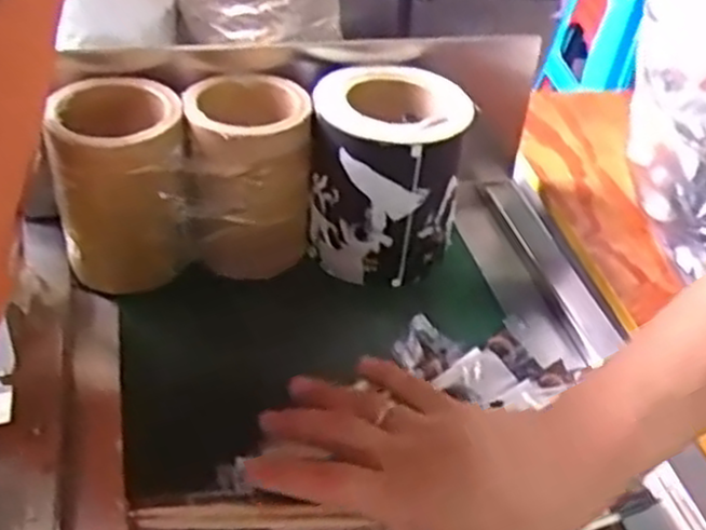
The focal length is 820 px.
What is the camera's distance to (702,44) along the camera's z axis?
1.936ft

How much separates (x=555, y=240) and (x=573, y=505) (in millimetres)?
485

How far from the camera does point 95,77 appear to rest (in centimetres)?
62.7

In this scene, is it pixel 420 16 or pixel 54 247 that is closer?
pixel 54 247

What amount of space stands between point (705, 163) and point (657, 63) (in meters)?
0.13

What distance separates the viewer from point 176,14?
6.041 feet

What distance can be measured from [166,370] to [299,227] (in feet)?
0.53

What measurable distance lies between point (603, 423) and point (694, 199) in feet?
0.99

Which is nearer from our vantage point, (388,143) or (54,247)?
(388,143)

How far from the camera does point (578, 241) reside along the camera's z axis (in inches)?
28.43

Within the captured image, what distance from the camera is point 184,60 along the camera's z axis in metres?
0.64

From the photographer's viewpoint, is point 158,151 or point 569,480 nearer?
point 569,480

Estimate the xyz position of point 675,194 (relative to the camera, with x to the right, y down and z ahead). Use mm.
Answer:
(239, -52, 594)

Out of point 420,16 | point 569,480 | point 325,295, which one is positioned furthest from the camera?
point 420,16

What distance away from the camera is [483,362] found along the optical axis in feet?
1.62

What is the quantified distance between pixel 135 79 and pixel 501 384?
362mm

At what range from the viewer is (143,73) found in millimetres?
636

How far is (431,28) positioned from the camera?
108.57 inches

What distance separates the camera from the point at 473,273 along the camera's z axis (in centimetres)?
72.2

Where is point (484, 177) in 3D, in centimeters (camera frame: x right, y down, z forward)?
(12.6, -8.4, 77.8)

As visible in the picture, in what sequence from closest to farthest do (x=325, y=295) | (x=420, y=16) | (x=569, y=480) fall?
(x=569, y=480) → (x=325, y=295) → (x=420, y=16)

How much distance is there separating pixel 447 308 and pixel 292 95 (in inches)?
8.87

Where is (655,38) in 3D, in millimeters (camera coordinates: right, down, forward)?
(257, -193, 679)
